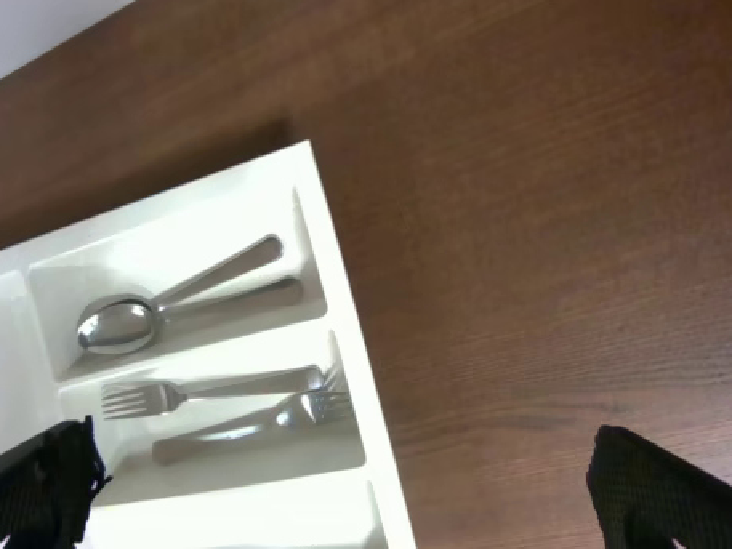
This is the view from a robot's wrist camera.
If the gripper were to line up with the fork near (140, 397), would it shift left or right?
Looks like left.
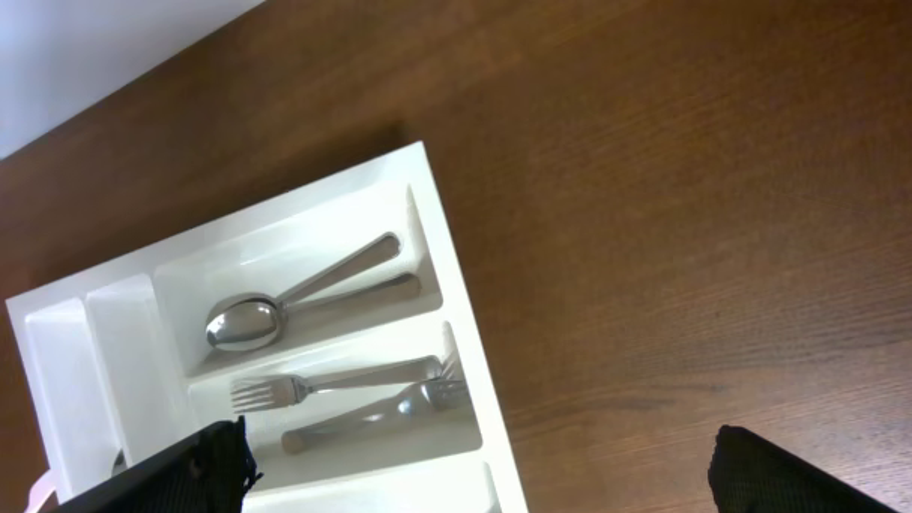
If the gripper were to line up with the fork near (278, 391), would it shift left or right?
Looks like left.
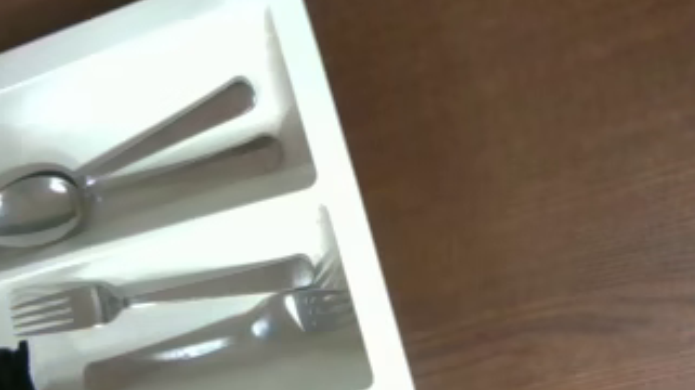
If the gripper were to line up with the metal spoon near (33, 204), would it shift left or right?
Looks like left.
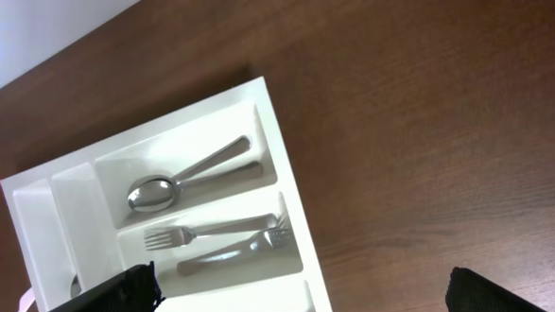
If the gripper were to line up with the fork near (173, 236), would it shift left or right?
Looks like left.
